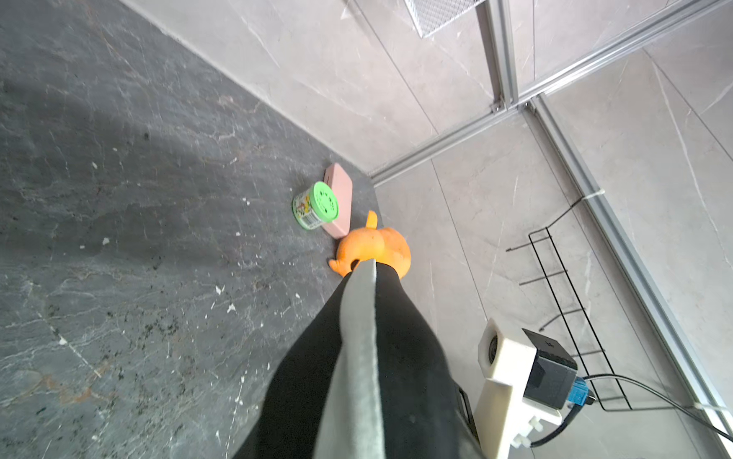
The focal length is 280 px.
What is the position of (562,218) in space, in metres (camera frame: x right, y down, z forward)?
(0.444, -0.024, 0.650)

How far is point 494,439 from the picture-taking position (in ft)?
0.638

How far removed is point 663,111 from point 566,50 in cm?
22.3

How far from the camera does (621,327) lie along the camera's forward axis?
0.574 meters

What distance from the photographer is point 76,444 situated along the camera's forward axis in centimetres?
19.3

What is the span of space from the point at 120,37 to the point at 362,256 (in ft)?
1.489

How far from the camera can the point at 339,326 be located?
0.076m

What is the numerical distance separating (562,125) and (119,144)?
82.7cm

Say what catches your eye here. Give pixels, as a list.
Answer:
- pale grey zipper tape [359, 373]

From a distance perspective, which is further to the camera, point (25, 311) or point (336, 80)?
point (336, 80)

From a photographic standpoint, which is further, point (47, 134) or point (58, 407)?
point (47, 134)

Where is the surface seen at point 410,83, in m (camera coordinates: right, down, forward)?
(0.094, -0.294, 0.602)

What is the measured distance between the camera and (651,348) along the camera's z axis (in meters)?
0.548

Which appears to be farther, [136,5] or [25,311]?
[136,5]

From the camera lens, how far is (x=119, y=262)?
24.6 centimetres

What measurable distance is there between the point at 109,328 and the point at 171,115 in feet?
0.786

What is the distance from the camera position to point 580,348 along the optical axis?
0.600m

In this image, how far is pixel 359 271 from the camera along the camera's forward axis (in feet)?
0.311
